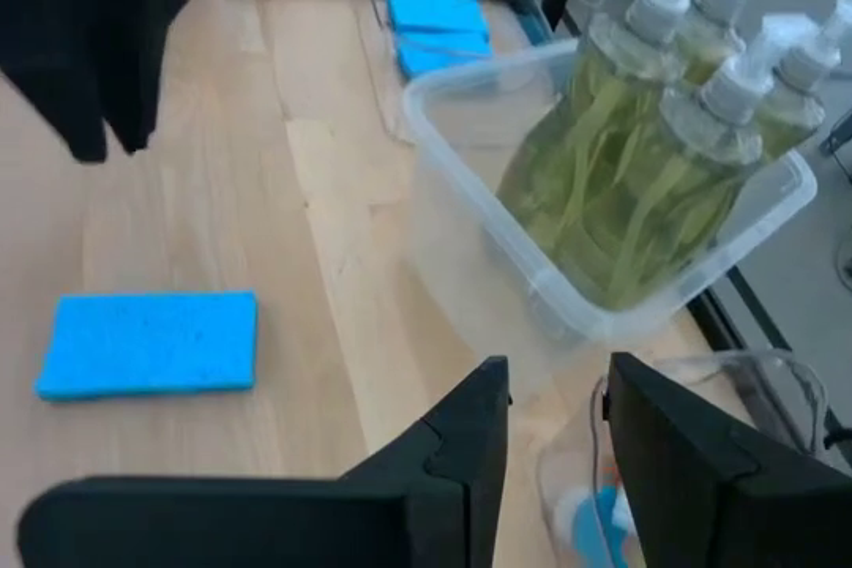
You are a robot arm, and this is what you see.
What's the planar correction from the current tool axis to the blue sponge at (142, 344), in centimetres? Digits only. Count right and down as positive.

(-22.3, 8.0)

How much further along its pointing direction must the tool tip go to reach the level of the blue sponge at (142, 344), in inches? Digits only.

6.6

